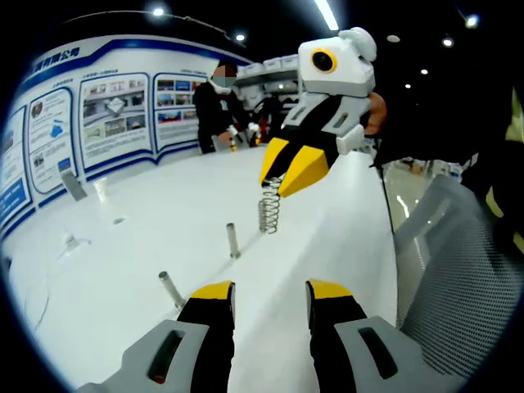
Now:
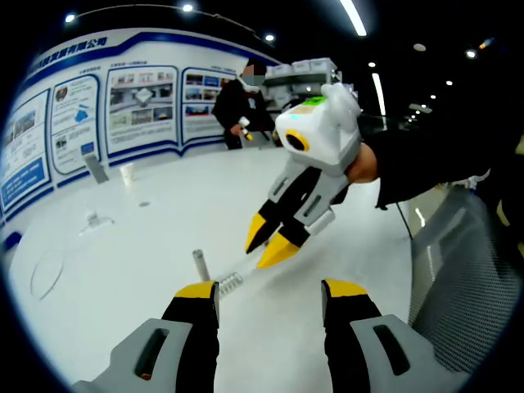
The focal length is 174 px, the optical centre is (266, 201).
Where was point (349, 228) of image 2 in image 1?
[326, 228]
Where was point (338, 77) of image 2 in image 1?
hidden
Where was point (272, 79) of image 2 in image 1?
[243, 79]
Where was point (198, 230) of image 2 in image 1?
[171, 244]
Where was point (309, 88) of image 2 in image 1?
[281, 86]
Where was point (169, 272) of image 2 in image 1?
[146, 292]
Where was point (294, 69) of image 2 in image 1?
[265, 67]
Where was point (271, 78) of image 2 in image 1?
[242, 78]
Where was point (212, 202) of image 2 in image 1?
[185, 213]
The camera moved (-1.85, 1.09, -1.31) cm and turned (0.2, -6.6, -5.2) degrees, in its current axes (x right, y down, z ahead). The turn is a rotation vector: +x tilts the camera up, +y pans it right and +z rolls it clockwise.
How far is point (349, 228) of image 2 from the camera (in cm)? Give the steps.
Match in image 1: (326, 228)
Lens distortion: too large to triangulate
Depth by eye ≈ 32.4 cm
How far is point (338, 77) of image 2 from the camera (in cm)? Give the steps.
Match in image 1: hidden, so can't triangulate
Depth by eye ≈ 200.1 cm
